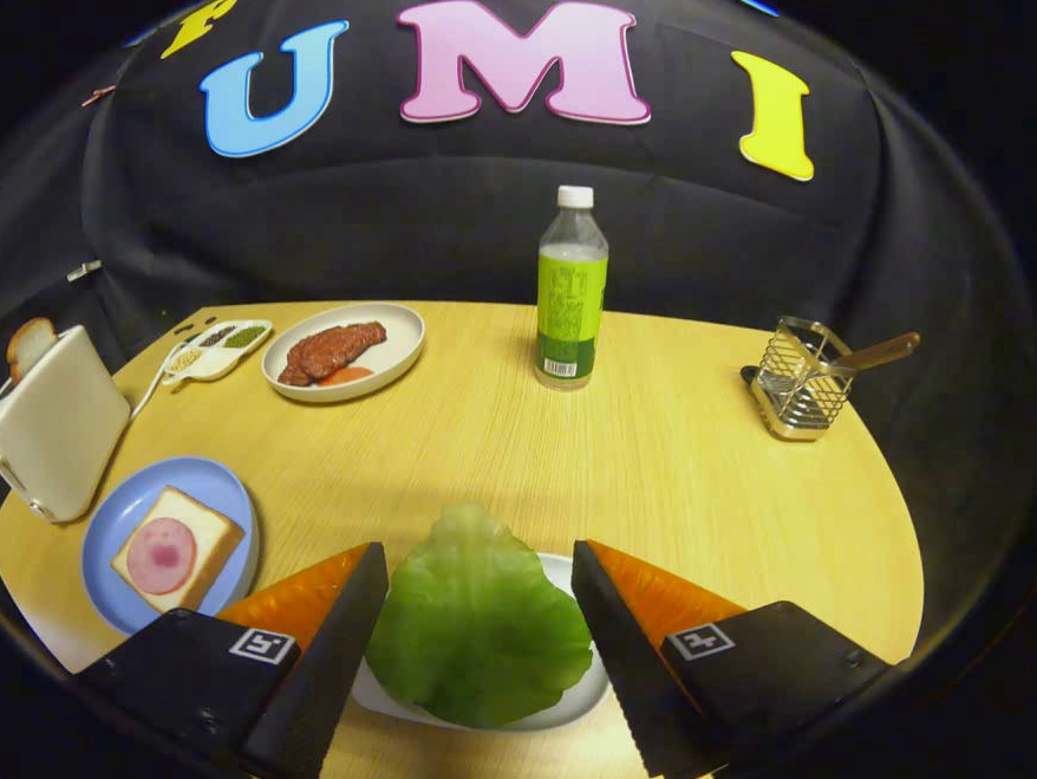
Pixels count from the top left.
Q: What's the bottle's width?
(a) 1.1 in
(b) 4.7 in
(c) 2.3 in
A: c
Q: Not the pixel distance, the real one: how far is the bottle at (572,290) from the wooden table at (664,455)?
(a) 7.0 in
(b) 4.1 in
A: a
